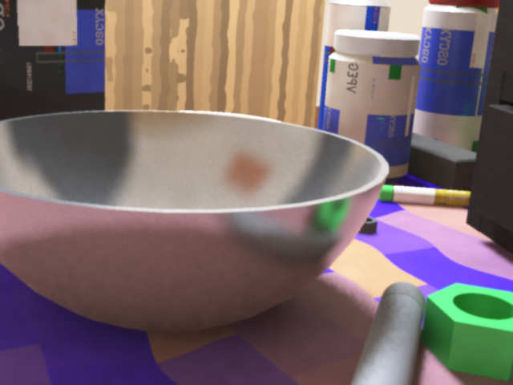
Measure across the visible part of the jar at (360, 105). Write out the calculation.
Real span ≈ 6.8 cm
Edge pixels: (324, 102), (415, 110)
Span in pixels = sqrt((415 - 324)^2 + (110 - 102)^2) = 91 px
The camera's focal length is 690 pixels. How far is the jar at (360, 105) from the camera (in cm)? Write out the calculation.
Distance from the camera = focal length * real span / span in pixels = 690 * 6.8 / 91 = 51.6 cm
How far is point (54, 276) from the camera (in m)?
0.236
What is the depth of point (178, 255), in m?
0.220
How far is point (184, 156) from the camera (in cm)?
38.4
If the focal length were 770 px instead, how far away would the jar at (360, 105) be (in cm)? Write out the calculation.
Distance from the camera = focal length * real span / span in pixels = 770 * 6.8 / 91 = 57.5 cm
